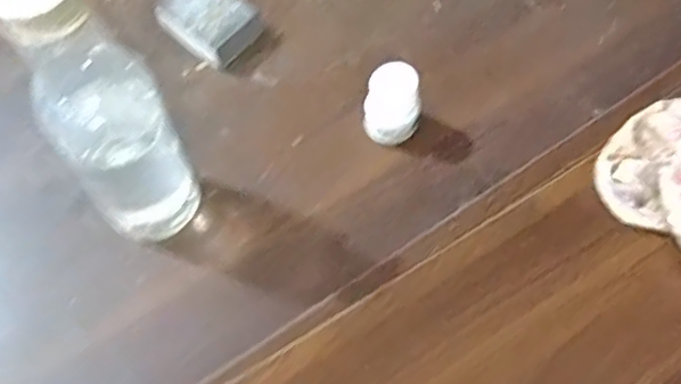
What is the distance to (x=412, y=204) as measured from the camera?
49.2cm

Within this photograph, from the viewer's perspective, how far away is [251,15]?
54.3cm

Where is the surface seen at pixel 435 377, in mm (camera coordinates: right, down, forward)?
(59, 116, 396)

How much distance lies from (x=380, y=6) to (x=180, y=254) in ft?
0.900

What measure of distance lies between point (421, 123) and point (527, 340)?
196 mm

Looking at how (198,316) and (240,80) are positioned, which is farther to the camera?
(240,80)

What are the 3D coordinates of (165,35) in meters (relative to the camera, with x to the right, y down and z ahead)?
(-0.139, -0.124, 0.553)

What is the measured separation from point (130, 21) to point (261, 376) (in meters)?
0.319

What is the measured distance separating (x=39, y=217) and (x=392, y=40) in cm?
30.6

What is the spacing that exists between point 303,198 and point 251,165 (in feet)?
0.161

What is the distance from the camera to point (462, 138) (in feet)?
1.699

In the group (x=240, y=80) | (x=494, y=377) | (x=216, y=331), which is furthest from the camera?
(x=240, y=80)

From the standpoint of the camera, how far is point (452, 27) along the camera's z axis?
0.571m

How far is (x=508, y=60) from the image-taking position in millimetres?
554

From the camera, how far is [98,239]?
479mm

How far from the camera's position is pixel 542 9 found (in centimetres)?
58.5

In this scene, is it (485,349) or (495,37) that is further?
(495,37)

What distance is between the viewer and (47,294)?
462 millimetres

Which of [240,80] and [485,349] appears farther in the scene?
[240,80]

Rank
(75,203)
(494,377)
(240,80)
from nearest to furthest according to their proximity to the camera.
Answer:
(494,377) → (75,203) → (240,80)

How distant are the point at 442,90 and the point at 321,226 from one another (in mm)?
153

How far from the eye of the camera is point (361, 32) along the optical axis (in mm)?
569

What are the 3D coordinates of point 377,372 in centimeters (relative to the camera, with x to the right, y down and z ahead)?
(2.4, 11.4, 40.5)
